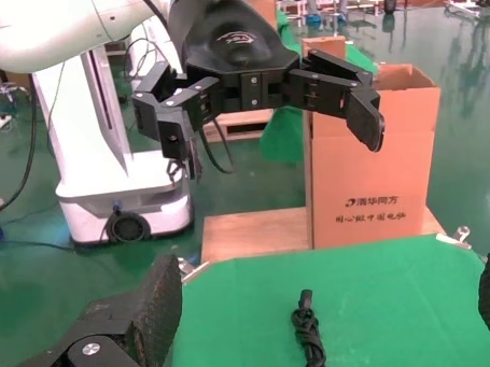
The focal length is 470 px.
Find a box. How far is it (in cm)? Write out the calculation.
Location: (365, 185)
Endpoints: (308, 158), (432, 152)
Size in the image = sqrt((432 - 308)^2 + (158 - 152)^2) = 124 px
Physical size: about 40.6 cm
Distance from the camera = focal length * physical size / size in the image = 470 * 40.6 / 124 = 153.9 cm
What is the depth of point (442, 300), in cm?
82.5
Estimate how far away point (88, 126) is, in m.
1.987
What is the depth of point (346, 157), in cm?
150.4
